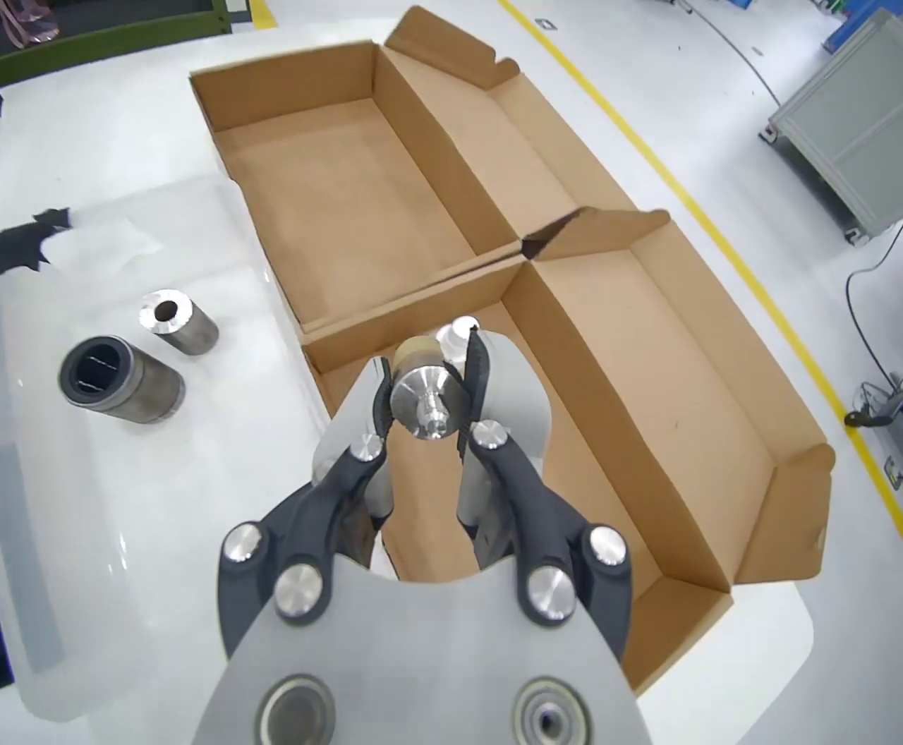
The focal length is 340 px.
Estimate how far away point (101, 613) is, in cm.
22.1
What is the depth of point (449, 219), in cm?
38.6
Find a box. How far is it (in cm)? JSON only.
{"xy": [685, 441], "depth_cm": 28.8}
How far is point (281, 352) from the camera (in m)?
0.310
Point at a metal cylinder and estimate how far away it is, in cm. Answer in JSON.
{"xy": [114, 386], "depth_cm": 21.4}
